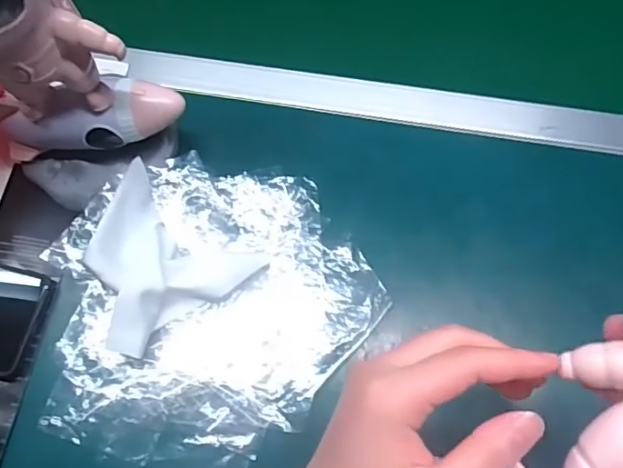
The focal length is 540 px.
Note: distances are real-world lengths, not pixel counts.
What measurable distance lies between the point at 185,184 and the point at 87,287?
11.0 centimetres

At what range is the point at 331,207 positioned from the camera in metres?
0.444

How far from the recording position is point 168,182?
0.429m

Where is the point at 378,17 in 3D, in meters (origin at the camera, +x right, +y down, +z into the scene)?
(0.105, -0.341, 0.841)

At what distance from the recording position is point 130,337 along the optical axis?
1.217 feet

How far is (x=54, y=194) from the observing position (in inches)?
16.37

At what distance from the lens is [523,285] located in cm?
44.1

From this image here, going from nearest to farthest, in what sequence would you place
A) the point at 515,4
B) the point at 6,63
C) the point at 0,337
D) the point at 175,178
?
1. the point at 6,63
2. the point at 175,178
3. the point at 0,337
4. the point at 515,4

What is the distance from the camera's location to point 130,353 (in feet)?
1.212

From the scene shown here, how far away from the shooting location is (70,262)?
40.1cm

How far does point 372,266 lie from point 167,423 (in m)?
0.192

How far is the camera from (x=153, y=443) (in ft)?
1.231

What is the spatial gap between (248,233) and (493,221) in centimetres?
20.5

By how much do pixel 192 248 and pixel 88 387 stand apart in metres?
0.122

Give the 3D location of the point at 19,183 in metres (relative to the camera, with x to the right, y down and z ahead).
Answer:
(-0.235, -0.041, 0.423)

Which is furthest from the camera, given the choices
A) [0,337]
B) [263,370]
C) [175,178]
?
[0,337]

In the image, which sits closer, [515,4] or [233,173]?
[233,173]

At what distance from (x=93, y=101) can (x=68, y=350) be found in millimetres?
178

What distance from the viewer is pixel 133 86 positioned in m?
0.381

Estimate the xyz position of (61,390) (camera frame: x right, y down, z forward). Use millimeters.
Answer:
(-175, 109, 374)

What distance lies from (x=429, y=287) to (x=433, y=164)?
110 millimetres
